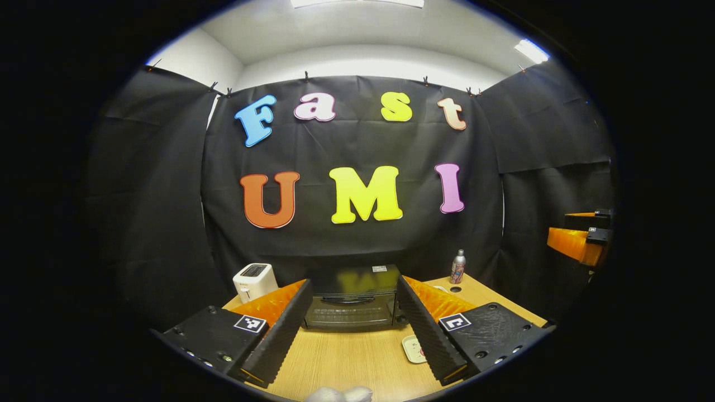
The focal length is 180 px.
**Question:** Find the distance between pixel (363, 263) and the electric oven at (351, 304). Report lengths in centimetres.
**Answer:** Straight-line distance, pixel (363, 263) to the electric oven at (351, 304): 40.3 centimetres.

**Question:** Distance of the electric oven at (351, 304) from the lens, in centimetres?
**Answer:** The electric oven at (351, 304) is at a depth of 38.1 centimetres.

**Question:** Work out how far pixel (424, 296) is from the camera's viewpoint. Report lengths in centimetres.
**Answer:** Pixel (424, 296) sits 10.4 centimetres from the camera.

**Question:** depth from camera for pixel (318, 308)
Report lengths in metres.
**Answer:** Relative to the camera, pixel (318, 308) sits at a depth of 0.418 metres.

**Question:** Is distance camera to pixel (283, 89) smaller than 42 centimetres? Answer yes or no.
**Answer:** no

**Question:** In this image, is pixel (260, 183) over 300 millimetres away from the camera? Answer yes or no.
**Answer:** yes

